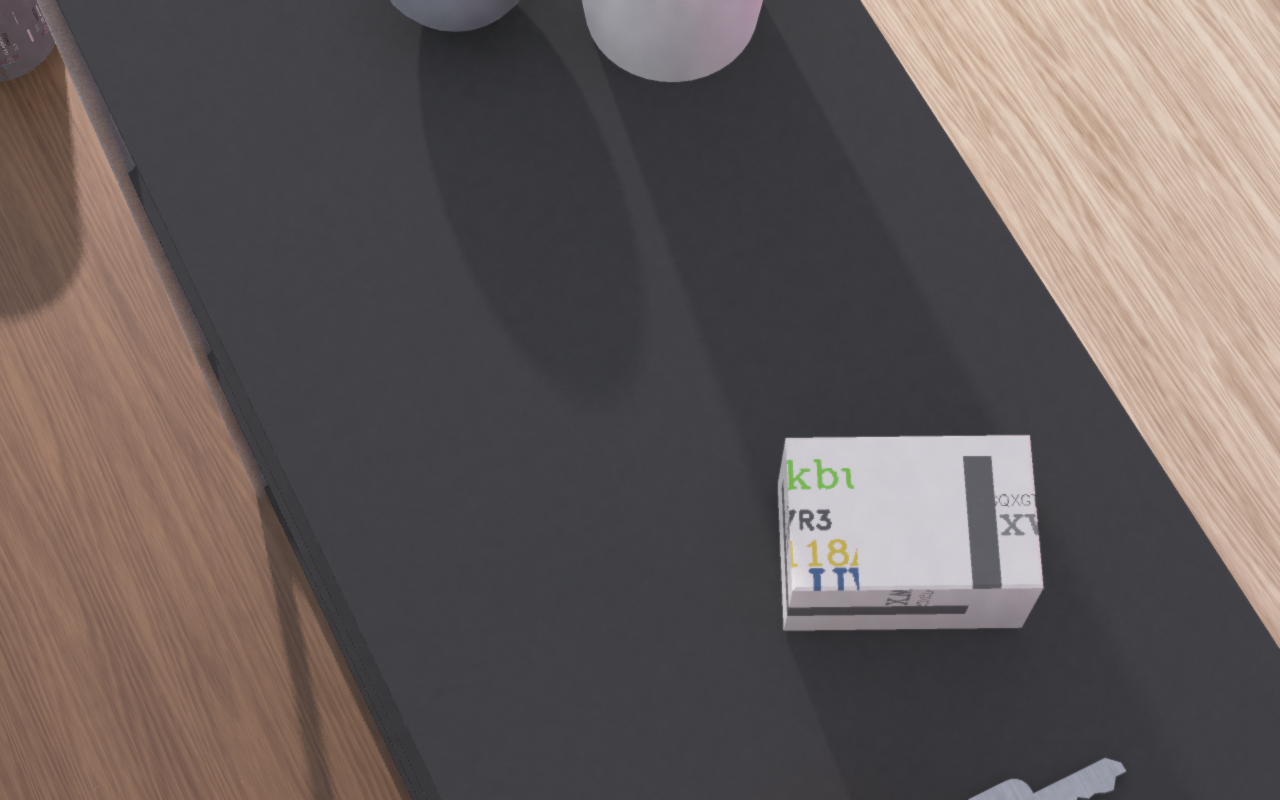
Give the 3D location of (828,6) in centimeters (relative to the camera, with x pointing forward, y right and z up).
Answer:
(63.8, 5.4, 11.4)

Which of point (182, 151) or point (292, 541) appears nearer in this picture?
point (182, 151)

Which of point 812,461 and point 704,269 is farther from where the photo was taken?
point 704,269

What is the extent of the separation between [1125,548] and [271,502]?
60.2cm

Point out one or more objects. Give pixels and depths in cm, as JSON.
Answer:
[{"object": "box", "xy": [908, 532], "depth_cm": 54.0}]

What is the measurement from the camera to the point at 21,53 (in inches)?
46.51

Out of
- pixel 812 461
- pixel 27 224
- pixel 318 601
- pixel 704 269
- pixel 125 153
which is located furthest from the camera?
pixel 27 224

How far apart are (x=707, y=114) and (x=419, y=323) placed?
0.102 meters

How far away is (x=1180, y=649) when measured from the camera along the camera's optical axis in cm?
56.4

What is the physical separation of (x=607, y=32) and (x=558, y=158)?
1.47 inches

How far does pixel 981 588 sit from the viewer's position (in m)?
0.535

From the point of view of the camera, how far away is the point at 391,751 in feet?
3.424

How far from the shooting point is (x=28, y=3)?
1159 mm

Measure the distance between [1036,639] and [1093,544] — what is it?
0.100 feet

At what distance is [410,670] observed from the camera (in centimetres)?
56.1

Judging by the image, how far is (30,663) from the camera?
107.4 centimetres

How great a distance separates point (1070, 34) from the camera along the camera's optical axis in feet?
6.501

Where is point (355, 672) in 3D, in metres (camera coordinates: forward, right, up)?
(1.058, -0.136, -0.130)
